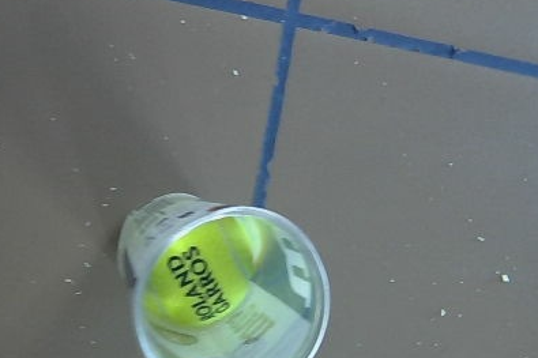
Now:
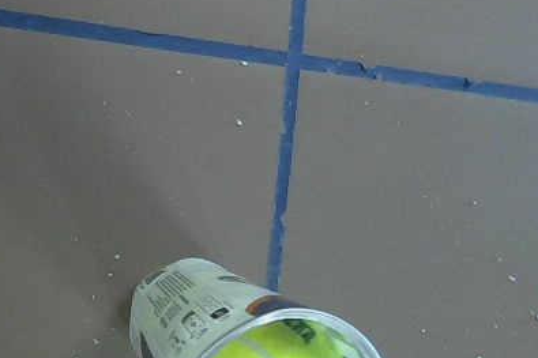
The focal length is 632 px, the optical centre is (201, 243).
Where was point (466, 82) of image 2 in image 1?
[452, 49]
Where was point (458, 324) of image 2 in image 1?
[426, 278]
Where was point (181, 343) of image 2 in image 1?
[151, 239]
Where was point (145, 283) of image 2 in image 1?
[134, 211]
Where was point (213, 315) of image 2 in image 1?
[180, 216]
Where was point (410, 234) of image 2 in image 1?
[387, 190]
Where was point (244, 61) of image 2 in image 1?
[244, 16]
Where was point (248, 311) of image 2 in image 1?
[208, 210]
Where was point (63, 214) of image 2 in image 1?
[66, 144]
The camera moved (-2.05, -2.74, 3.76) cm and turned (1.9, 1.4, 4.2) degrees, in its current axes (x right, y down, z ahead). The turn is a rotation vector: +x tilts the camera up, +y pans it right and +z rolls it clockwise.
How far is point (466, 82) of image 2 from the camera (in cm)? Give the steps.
In image 1: (452, 49)
Lens distortion: small
Without the rotation = (452, 49) rotated by (-1.9, -1.4, -4.2) degrees = (418, 56)
Disparity in x = 418 - 466 = -48 px
Pixels from centre = 418 - 201 = 217 px
Depth = (focal length * move right - pixels from centre * move ahead) / disparity = (632 * (-2.05) - 217 * 3.76) / (-48) = (-1295.6 - 815.92) / (-48) = -2111.52 / (-48) = 44.0 cm
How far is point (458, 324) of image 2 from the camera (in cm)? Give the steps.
In image 1: (426, 278)
Lens distortion: small
Without the rotation = (426, 278) rotated by (-1.9, -1.4, -4.2) degrees = (412, 283)
Disparity in x = 412 - 458 = -46 px
Pixels from centre = 412 - 201 = 211 px
Depth = (focal length * move right - pixels from centre * move ahead) / disparity = (632 * (-2.05) - 211 * 3.76) / (-46) = (-1295.6 - 793.36) / (-46) = -2088.96 / (-46) = 45.4 cm
